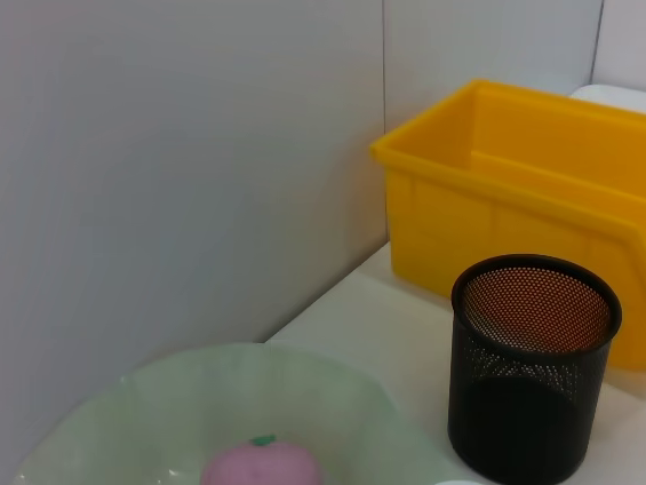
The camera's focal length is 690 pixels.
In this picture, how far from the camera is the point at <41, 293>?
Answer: Approximately 0.345 metres.
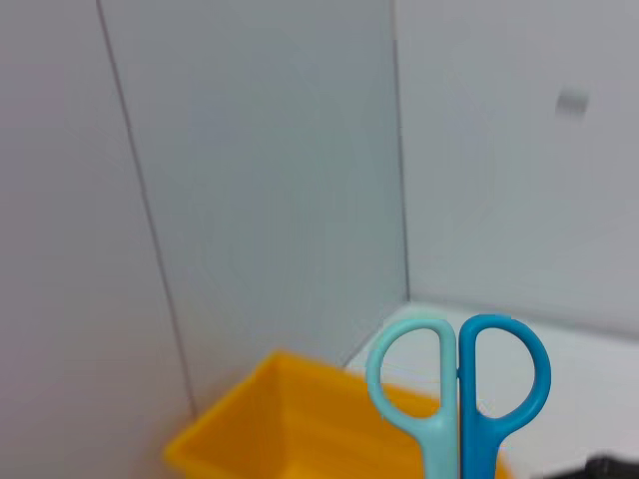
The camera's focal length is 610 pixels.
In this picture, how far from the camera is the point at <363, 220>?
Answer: Approximately 0.702 metres.
